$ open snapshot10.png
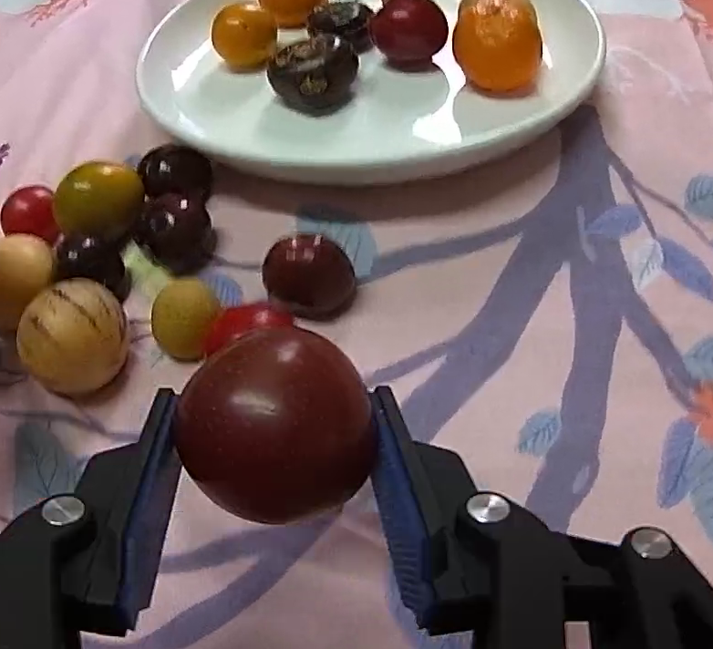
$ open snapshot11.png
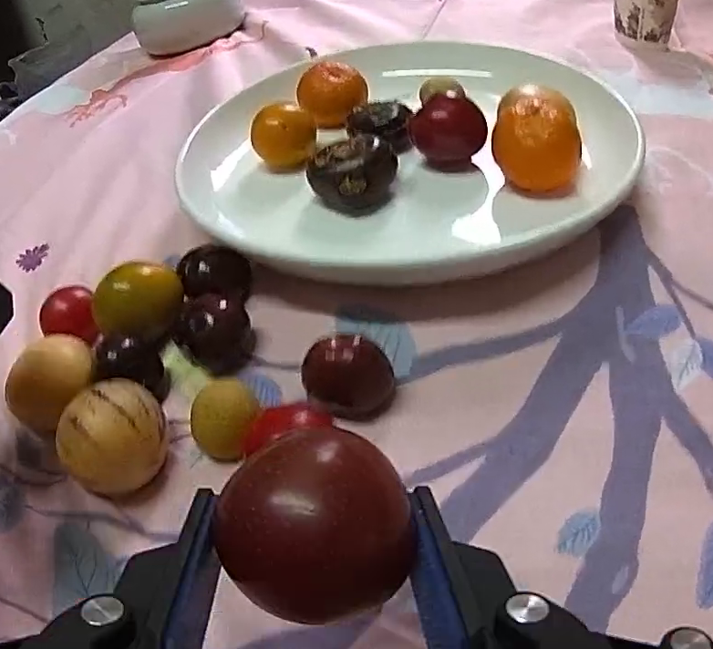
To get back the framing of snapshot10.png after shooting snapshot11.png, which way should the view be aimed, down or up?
Down.
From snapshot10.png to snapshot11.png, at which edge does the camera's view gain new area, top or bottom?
Top.
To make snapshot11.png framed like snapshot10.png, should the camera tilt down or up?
Down.
